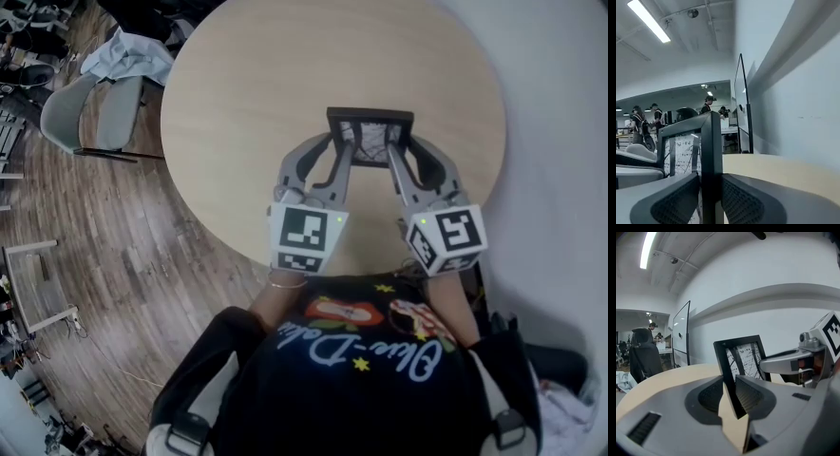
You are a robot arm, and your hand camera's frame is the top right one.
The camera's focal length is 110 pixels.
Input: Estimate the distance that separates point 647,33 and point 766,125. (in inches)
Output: 132.6 inches
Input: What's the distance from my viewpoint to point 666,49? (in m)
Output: 2.908 meters
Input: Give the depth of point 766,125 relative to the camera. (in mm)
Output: 1557 millimeters
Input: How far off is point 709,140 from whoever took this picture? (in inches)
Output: 4.1 inches
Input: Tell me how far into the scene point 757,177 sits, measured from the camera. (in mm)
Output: 500 millimeters
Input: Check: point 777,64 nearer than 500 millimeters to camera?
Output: no
